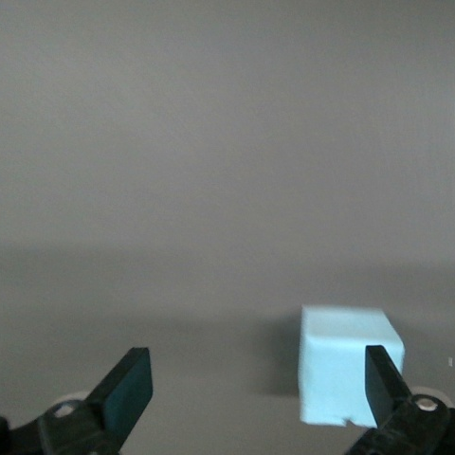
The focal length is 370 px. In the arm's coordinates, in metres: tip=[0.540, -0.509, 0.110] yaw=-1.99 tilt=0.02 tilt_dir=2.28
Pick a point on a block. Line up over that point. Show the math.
Block: at (337, 334)
Where the gripper would land: (270, 297)
Gap right in the picture: about 0.044 m
Gap up in the picture: about -0.012 m
Picture right, in the arm's axes = (cos(yaw), sin(yaw)) = (cos(-1.99), sin(-1.99)) = (-0.407, -0.913)
Picture up, in the arm's axes = (-sin(yaw), cos(yaw)) = (0.913, -0.407)
Move = gap right * picture right + gap up * picture up = 0.044 * (-0.407, -0.913) + (-0.012) * (0.913, -0.407) = (-0.029, -0.035) m
New position = tip + move = (0.540, -0.509) + (-0.029, -0.035) = (0.511, -0.544) m
Distance to move = sqrt((-0.029)^2 + (-0.035)^2) = 0.045 m
Lined up to begin with (within 0.02 m)? 0.045 >= 0.02, so no
